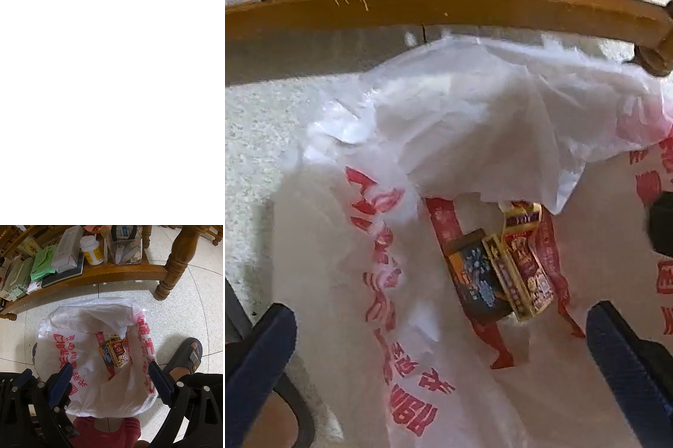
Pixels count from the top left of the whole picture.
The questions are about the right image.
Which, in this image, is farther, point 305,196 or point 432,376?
point 432,376

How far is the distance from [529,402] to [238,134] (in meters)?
0.42

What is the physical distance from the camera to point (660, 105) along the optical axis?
187 millimetres

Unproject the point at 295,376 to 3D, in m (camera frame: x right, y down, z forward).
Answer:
(-0.165, 0.169, 0.350)

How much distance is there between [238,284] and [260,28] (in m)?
0.27

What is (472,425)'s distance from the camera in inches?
7.87

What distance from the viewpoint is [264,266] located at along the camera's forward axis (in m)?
0.37

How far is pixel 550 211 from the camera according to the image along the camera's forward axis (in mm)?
313

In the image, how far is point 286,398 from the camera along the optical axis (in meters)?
0.31

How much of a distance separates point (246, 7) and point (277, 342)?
278 millimetres

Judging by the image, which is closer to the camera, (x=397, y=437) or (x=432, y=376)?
(x=397, y=437)

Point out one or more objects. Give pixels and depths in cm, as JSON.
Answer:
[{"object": "bag", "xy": [491, 399], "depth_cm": 23.1}, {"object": "dark box", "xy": [478, 279], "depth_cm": 35.6}, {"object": "card box", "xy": [524, 264], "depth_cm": 34.6}]

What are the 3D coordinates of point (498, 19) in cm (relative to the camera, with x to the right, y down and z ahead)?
(4.5, -17.9, 28.4)

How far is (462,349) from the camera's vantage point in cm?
30.2

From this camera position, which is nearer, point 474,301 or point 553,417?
point 553,417

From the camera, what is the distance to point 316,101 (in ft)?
1.34

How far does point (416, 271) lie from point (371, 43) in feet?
1.01

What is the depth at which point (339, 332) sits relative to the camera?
0.482ft
